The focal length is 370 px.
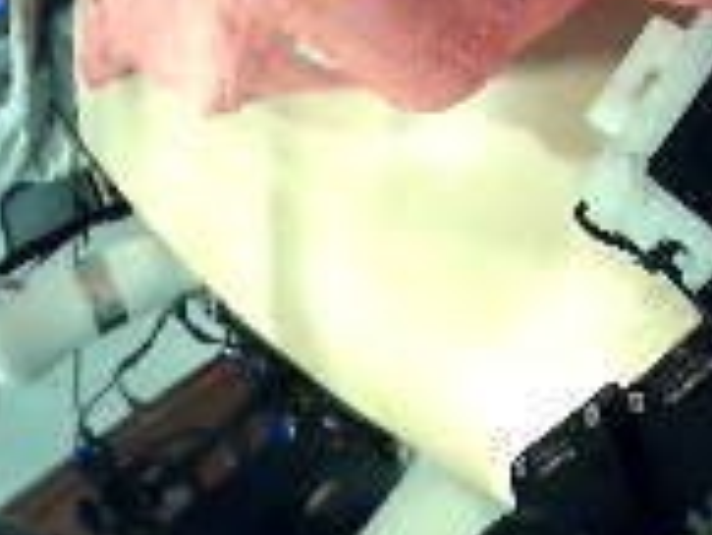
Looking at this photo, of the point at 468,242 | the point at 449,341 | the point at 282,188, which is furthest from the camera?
the point at 282,188

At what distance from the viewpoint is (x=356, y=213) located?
211 millimetres

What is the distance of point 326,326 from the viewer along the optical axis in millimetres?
283

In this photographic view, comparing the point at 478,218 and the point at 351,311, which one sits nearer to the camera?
the point at 478,218

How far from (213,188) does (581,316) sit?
11.65 inches

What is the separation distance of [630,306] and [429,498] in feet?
0.74

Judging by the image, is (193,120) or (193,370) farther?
(193,370)

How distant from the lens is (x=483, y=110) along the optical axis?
136 mm

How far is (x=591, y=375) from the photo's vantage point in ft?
0.50

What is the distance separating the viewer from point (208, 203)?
33.6 cm

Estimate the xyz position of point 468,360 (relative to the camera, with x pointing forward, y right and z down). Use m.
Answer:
(0.202, 0.061, 0.054)

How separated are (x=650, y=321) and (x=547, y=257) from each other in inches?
2.12

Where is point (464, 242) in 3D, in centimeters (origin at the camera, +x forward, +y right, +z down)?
(17.0, 5.0, -1.1)

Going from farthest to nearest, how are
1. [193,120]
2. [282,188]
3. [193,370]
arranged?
[193,370]
[193,120]
[282,188]

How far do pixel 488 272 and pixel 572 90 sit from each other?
0.09 meters

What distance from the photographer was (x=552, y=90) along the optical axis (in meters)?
0.11

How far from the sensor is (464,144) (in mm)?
149

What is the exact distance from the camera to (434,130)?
15.6 centimetres

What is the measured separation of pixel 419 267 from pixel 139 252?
424 mm

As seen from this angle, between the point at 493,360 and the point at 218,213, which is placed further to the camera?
the point at 218,213

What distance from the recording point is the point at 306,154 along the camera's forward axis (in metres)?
0.22

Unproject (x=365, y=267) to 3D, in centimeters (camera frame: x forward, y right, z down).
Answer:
(22.5, 0.5, 0.0)

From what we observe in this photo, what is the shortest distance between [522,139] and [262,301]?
26.8 centimetres
